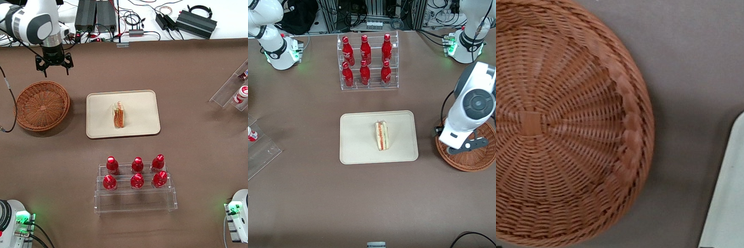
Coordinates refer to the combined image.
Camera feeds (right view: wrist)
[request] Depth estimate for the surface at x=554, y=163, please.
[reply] I'd say 41.3 cm.
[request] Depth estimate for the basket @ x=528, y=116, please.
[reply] I'd say 40.4 cm.
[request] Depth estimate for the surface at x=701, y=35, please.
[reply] I'd say 35.9 cm.
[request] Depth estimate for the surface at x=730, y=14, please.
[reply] I'd say 35.0 cm.
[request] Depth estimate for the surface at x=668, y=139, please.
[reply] I'd say 39.1 cm.
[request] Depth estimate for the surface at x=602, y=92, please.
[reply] I'd say 37.8 cm.
